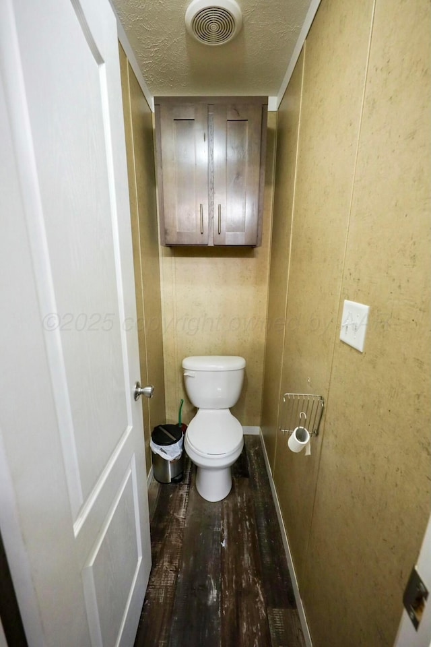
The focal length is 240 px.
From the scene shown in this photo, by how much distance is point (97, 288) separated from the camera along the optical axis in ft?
2.08

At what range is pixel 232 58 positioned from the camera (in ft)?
3.89

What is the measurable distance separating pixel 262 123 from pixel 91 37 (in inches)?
41.0

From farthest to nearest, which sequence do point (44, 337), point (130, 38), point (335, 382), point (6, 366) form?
point (130, 38), point (335, 382), point (44, 337), point (6, 366)

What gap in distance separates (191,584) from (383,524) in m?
1.06

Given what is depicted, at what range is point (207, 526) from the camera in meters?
1.34

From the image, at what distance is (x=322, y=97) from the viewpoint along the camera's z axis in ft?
2.81

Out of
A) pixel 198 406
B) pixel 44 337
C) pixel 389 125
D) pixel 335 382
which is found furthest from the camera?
pixel 198 406

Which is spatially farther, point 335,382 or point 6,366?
point 335,382

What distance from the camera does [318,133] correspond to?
90cm

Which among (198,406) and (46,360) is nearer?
(46,360)

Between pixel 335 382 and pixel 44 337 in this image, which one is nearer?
pixel 44 337

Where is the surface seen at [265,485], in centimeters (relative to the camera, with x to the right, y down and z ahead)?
(33, 108, 160)

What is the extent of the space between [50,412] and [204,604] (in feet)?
4.02

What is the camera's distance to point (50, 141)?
45 cm

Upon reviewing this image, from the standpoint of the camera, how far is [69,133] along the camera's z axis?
0.51m

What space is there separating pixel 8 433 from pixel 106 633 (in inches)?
30.8

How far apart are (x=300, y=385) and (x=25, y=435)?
97cm

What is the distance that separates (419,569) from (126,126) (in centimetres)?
168

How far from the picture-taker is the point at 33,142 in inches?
16.1

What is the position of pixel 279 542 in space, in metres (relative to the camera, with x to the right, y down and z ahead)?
(0.34, 1.15, 1.26)

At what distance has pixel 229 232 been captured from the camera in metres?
1.50

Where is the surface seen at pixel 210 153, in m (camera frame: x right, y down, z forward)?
(-0.03, -0.98, 1.39)
